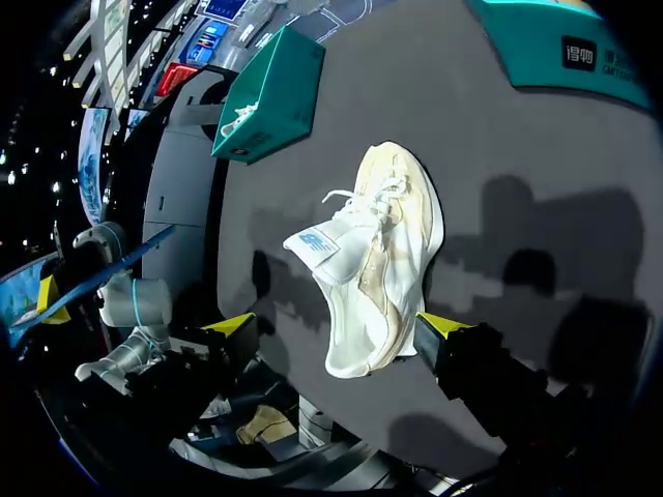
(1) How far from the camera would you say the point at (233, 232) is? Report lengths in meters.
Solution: About 0.76 meters from the camera.
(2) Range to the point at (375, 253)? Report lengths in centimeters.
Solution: Roughly 20 centimeters from the viewpoint.
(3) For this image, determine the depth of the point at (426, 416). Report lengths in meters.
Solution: About 0.23 meters from the camera.
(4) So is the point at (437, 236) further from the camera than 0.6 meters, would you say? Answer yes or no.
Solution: No
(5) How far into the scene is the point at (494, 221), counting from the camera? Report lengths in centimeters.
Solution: I'd estimate 20 centimeters.
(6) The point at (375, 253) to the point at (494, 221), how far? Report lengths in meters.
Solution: Just about 0.15 meters.
